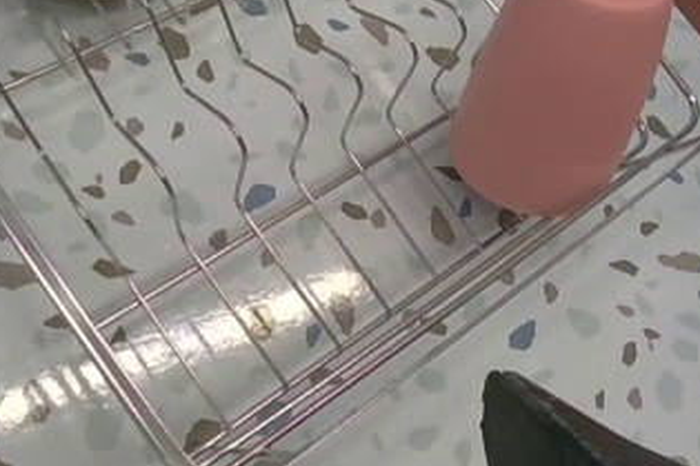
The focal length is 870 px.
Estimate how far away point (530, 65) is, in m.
0.340
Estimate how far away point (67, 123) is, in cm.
39.5
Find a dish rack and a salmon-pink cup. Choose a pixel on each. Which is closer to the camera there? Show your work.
Dish rack: pixel (205, 154), depth ≈ 41.0 cm
Salmon-pink cup: pixel (561, 83), depth ≈ 33.6 cm
Compare the depths: 33.6 < 41.0
Answer: salmon-pink cup
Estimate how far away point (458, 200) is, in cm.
44.2
